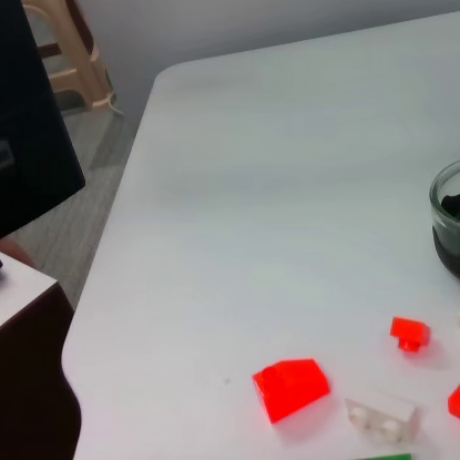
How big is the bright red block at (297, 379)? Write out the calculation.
Actual size ≈ 3.2 cm
Endpoints: (262, 399), (319, 368)
Apparent size = √((319 - 262)² + (399 - 368)²) = 65 px
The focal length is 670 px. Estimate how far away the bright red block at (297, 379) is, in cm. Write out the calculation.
Depth = focal length · actual size / apparent size = 670 · 3.2 / 65 = 33.0 cm
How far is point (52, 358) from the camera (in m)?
0.77
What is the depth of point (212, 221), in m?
0.45
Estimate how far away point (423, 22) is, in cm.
65.2
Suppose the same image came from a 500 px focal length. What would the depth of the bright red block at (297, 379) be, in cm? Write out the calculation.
Depth = focal length · actual size / apparent size = 500 · 3.2 / 65 = 24.6 cm
